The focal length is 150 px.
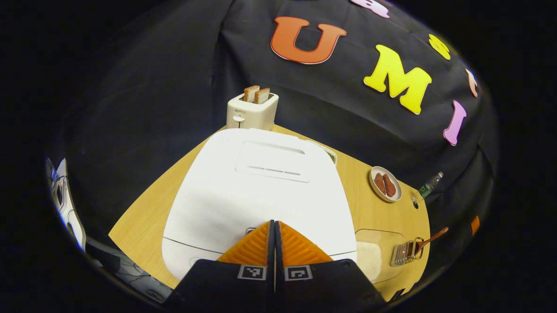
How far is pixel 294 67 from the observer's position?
54.0 centimetres

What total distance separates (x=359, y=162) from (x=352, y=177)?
132mm

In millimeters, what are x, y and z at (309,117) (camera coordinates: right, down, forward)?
(140, -199, 653)

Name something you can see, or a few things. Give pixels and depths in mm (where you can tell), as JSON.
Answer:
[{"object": "rice container", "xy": [280, 201], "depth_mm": 173}, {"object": "rice cooker", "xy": [261, 188]}]

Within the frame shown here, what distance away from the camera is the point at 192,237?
0.375ft

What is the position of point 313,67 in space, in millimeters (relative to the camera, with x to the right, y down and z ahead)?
(147, -427, 523)

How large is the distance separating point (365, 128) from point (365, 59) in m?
0.364

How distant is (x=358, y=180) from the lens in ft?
1.616

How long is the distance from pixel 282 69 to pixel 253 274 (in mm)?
711

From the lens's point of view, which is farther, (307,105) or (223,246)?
(307,105)

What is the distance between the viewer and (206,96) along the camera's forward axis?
2.231 ft

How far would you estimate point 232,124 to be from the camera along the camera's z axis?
1.387 feet

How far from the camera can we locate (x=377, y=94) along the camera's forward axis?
1.649ft

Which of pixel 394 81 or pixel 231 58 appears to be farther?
pixel 231 58

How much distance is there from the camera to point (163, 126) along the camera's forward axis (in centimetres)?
56.1

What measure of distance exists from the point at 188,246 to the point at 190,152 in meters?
0.410

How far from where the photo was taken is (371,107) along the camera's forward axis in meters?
0.546

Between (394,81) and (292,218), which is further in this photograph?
(394,81)
